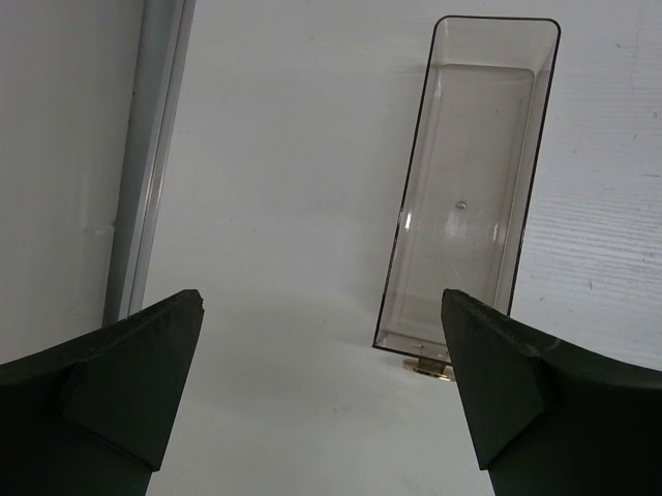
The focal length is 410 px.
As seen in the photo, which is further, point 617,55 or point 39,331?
point 39,331

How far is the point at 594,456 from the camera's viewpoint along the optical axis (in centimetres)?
6.4

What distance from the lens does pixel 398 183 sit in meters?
0.328

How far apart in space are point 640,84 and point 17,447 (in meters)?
0.384

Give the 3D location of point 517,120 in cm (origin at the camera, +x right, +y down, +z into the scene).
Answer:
(14.1, -10.2, 30.8)

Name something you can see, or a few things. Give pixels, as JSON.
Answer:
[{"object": "clear plastic box", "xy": [475, 197]}]

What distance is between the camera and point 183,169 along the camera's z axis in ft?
1.245

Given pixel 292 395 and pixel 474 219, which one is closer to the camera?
pixel 474 219

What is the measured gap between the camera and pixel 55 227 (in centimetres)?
38.5

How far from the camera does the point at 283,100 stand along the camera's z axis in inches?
14.11

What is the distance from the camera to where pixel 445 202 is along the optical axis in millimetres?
317

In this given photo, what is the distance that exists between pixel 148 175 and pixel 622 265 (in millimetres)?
427

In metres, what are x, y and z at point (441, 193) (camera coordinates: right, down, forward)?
(0.084, -0.047, 0.318)

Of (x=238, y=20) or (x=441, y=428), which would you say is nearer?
(x=441, y=428)

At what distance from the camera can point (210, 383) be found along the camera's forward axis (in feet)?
1.168

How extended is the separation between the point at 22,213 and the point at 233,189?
0.185 meters

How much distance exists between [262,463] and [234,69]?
0.351 metres

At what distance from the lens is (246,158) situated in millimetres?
364
